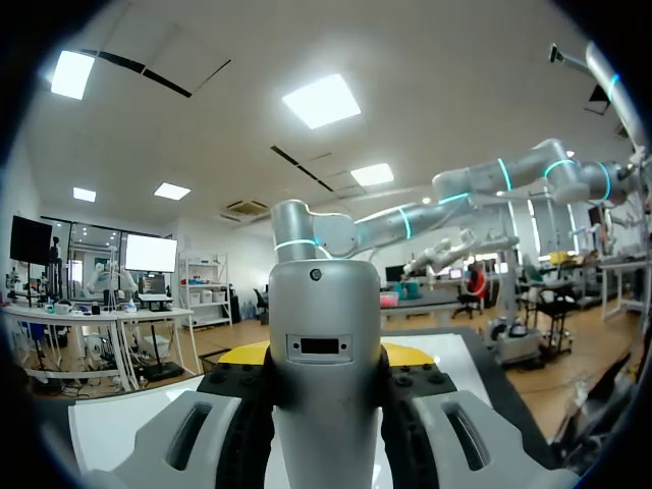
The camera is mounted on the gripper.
Which object lies further away from the lens, point (180, 154) or point (374, 305)? Answer: point (180, 154)
Which has the lower depth value, point (240, 96) or point (151, 182)? Answer: point (240, 96)
How far is point (214, 166) from where the picture was taken, in feet? Answer: around 8.6 ft
Quick one: point (202, 311) or point (169, 321), which is farther out from the camera? Answer: point (202, 311)
